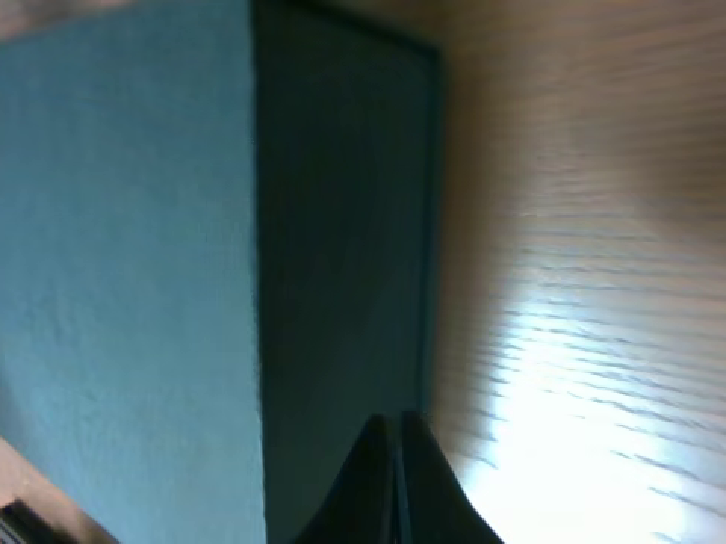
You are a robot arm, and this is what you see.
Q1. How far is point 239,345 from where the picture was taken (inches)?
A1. 4.8

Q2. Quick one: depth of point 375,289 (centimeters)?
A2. 14.7

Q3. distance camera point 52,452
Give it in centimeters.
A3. 20.9

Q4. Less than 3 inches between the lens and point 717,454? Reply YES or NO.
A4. NO

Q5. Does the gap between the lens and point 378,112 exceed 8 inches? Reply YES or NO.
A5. NO

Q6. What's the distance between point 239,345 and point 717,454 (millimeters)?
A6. 133

